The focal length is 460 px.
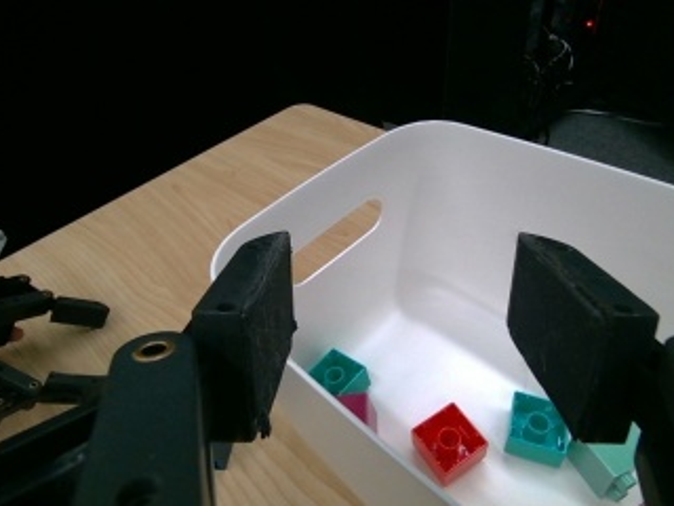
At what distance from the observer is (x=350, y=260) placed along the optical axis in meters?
0.306

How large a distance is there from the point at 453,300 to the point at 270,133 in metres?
0.385

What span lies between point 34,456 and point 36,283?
480mm

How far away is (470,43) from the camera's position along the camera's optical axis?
126.3cm

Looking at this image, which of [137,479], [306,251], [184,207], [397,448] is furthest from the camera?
[184,207]

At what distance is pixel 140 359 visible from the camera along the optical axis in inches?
2.68

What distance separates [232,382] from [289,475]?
243 millimetres

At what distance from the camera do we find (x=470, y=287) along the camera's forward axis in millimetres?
346

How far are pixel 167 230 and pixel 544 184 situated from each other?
1.269 feet

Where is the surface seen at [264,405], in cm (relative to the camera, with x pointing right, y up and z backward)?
(-1.3, -2.7, -8.0)

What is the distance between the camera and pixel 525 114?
5.164 feet

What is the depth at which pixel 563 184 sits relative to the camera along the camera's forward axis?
0.246 m

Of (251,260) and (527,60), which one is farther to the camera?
(527,60)

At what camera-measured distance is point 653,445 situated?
0.213ft

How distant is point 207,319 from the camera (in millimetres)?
72

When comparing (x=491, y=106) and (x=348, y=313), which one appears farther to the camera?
(x=491, y=106)

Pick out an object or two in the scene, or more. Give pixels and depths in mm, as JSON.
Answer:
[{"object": "red brick", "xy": [451, 441], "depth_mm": 264}]

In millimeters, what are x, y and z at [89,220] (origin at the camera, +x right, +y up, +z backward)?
(-283, 38, -540)
